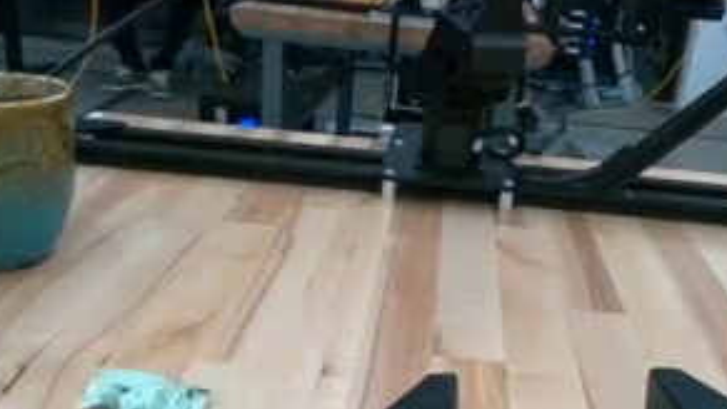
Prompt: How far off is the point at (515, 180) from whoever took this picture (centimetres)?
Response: I'd say 74.3 cm.

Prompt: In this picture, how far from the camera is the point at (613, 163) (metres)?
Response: Close to 0.739 m.

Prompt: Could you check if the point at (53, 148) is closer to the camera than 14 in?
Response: no

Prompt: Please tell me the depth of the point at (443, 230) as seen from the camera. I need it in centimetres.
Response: I'd estimate 68.1 cm.

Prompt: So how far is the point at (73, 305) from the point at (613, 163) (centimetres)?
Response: That's roughly 47.5 cm.

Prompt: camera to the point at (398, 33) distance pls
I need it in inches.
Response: Somewhere near 71.1 in.

